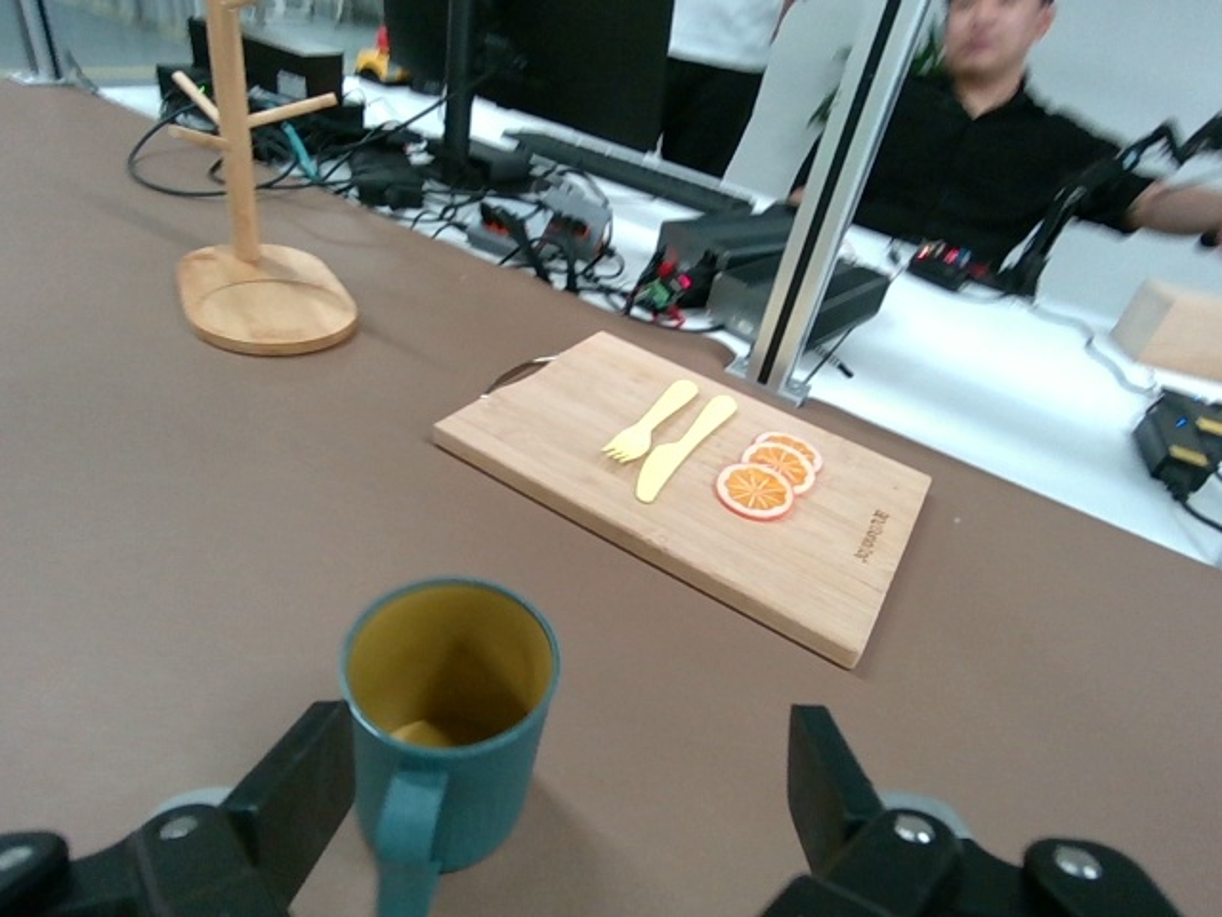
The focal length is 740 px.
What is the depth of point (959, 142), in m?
1.522
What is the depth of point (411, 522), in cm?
47.3
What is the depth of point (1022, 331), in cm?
104.1
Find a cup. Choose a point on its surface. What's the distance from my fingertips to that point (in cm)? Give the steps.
Where the fingertips would meet: at (570, 746), depth ≈ 16.4 cm
Cup: at (451, 723), depth ≈ 36.2 cm
Forward = object depth - fingertip depth = 36.2 - 16.4 = 19.8 cm
Right of the fingertips ≈ -7.1 cm
Down from the fingertips ≈ 6.3 cm
Distance = √(forward² + right² + down²) = √(19.8² + (-7.1)² + 6.3²) = 22.0 cm
